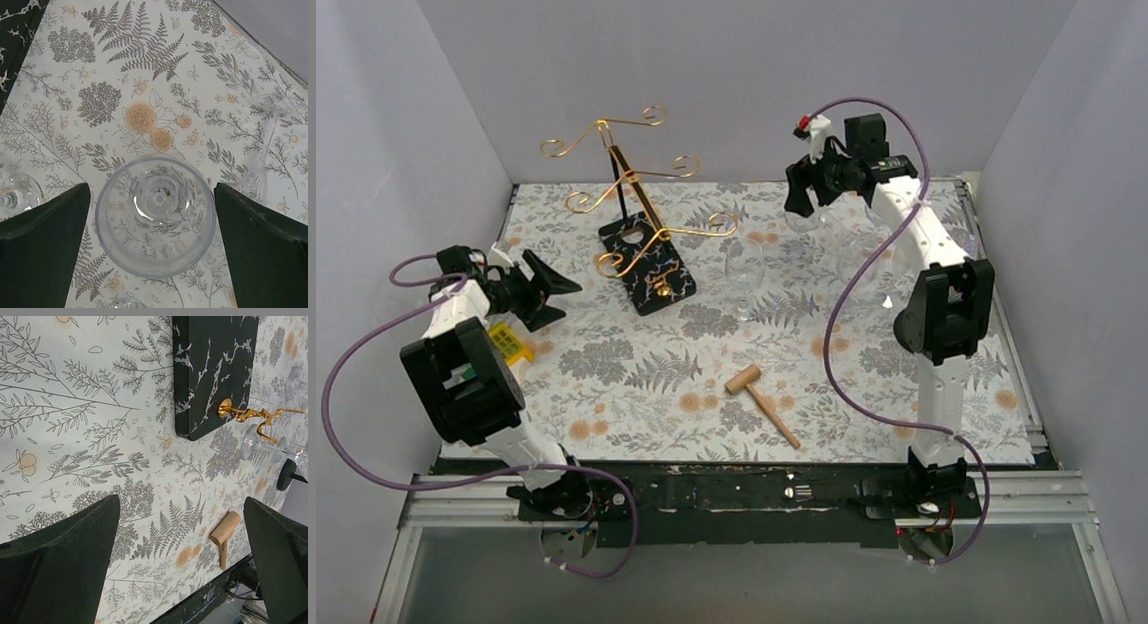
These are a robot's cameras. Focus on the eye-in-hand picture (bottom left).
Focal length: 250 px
<question>depth of the rack at column 216, row 377
(1) 4.1 in (2) 6.7 in (3) 18.0 in (4) 11.0 in</question>
<answer>(4) 11.0 in</answer>
<question>Check whether the rack at column 216, row 377 lies right of the TCP.
(1) No (2) Yes</question>
<answer>(2) Yes</answer>
